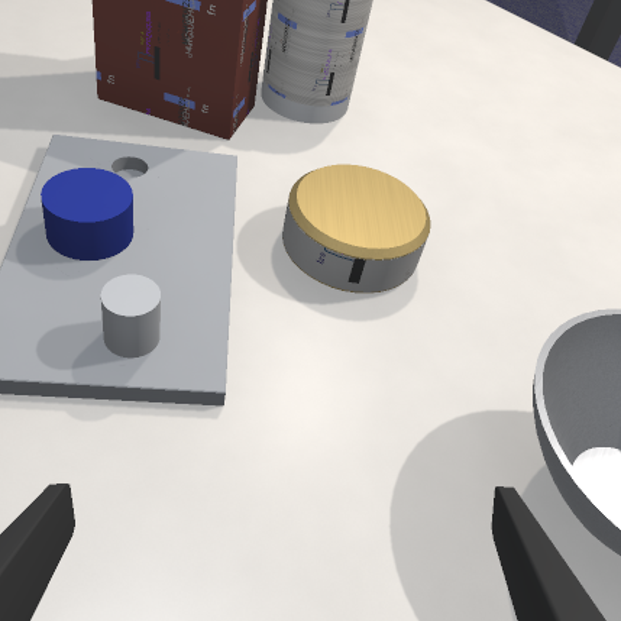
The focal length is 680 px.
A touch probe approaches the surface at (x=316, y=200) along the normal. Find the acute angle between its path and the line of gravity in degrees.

~0 deg.

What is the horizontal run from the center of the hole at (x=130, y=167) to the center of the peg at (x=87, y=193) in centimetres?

~6.4 cm.

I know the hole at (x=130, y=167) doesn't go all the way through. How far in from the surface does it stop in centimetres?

~1.0 cm.

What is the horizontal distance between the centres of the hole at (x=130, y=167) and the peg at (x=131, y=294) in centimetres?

~13.7 cm.

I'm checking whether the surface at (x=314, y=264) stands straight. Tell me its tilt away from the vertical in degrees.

~0 deg.

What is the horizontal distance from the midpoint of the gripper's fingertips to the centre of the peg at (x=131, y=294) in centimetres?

~16.4 cm.

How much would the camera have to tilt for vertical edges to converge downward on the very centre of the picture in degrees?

~44 deg.

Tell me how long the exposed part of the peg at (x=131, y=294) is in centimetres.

~2.9 cm.

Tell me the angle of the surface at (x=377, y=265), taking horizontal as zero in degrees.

~88 deg.

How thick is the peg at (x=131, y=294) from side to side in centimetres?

~2.6 cm.

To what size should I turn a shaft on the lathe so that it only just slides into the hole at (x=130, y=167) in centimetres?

~2.2 cm.

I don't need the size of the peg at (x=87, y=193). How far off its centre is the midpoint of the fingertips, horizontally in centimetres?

~24.2 cm.

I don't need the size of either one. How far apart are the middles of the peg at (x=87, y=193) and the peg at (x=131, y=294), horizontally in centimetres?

~7.9 cm.

